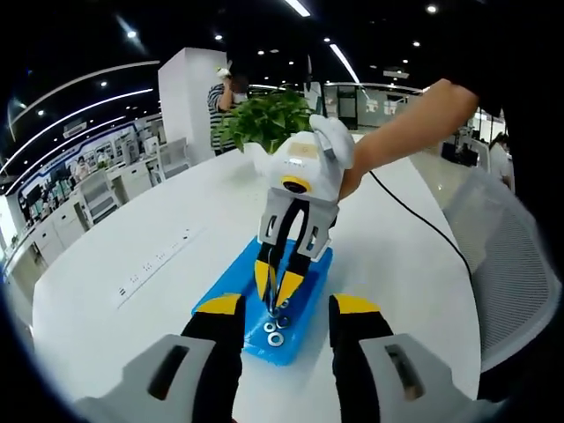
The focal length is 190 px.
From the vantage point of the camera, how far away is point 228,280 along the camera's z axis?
225 millimetres

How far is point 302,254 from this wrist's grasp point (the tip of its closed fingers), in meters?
0.081

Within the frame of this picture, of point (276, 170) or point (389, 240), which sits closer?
point (276, 170)

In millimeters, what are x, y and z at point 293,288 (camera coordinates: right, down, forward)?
(9, 82, 188)

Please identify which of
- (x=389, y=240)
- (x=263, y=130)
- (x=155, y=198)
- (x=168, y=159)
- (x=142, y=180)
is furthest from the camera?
(x=168, y=159)

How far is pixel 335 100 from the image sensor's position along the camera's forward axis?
4977 millimetres

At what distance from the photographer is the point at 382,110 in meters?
4.547

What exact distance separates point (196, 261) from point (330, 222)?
26.3 cm

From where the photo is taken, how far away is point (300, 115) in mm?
589

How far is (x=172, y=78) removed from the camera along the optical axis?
7.111 ft

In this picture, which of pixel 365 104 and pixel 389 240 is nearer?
pixel 389 240

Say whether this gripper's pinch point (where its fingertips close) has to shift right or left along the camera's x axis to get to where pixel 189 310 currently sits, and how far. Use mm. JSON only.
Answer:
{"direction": "left", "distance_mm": 148}

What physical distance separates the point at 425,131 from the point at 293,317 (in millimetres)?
296

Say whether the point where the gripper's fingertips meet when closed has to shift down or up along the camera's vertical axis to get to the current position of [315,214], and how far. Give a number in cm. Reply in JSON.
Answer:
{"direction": "up", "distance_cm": 5.6}

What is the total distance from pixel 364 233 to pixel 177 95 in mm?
3464

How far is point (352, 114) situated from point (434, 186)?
3.778 m

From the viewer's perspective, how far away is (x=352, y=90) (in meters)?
4.596

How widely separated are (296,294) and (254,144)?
0.571 metres

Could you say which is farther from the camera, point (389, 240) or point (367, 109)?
point (367, 109)

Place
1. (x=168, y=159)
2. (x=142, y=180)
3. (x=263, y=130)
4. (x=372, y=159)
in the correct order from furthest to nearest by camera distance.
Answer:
(x=168, y=159)
(x=142, y=180)
(x=263, y=130)
(x=372, y=159)

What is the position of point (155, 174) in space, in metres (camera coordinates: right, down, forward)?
(-1.714, -0.489, 1.981)

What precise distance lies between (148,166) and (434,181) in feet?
14.500

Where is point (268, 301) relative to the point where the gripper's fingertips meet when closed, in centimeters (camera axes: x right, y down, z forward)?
(-2.4, 4.5, 8.1)

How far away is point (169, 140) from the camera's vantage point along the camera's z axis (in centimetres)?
278.2

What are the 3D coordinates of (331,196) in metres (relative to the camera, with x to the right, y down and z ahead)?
(0.043, -0.014, 0.171)

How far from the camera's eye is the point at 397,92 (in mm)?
4057

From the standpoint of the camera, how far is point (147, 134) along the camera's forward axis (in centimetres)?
348.3
